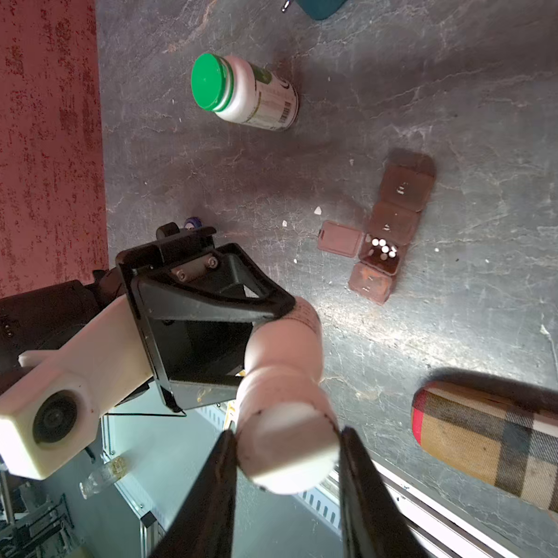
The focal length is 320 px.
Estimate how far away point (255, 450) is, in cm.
9.0
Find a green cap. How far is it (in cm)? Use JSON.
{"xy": [211, 72], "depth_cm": 26.0}
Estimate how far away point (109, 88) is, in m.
0.57
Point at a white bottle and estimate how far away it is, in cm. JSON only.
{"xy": [236, 89], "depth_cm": 27.0}
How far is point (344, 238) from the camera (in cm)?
29.4
